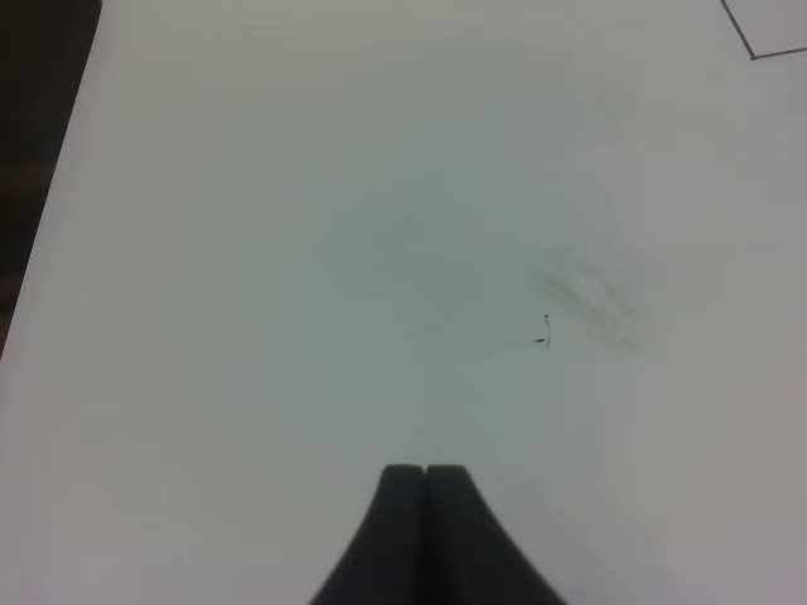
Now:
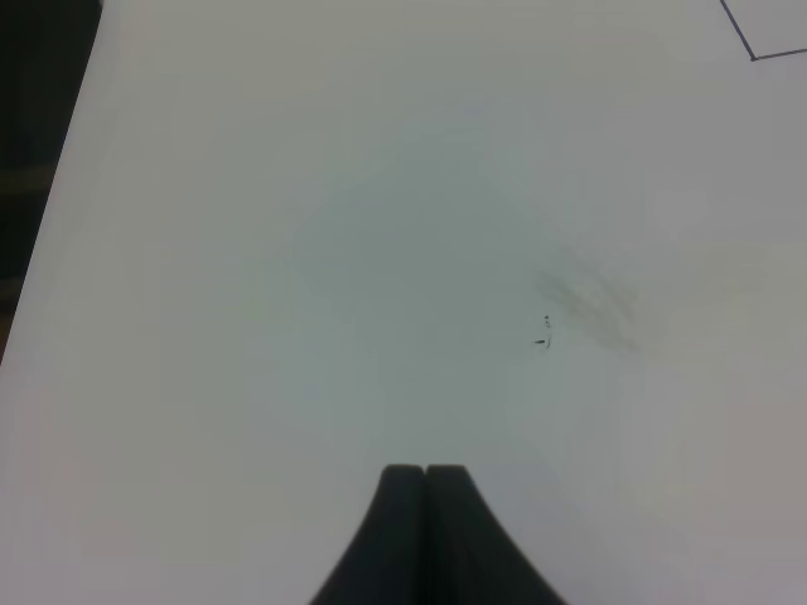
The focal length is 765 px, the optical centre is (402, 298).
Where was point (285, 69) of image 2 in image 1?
[285, 68]
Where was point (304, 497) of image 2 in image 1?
[304, 496]
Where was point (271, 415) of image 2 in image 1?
[271, 414]
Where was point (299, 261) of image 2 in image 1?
[299, 260]
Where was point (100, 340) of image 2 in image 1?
[99, 339]
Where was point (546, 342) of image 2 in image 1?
[546, 340]
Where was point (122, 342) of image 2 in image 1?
[122, 341]
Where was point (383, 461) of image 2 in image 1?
[383, 462]
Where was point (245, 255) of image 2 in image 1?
[244, 254]
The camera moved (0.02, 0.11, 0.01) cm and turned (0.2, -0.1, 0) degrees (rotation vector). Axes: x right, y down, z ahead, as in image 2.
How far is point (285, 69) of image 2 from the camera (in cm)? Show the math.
Same point in image 1: (285, 68)
Lens distortion: small
With the camera's turn undone = (285, 68) rotated by (-0.2, 0.1, 0) degrees = (286, 71)
Disparity in y = 71 − 69 = 2 px, too small to triangulate
Depth by eye ≈ 52.3 cm
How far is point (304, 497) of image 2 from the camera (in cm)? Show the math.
Same point in image 1: (304, 496)
Lens distortion: small
With the camera's turn undone = (304, 496) rotated by (-0.2, 0.1, 0) degrees = (305, 499)
Disparity in y = 499 − 497 = 2 px, too small to triangulate
Depth by eye ≈ 35.3 cm
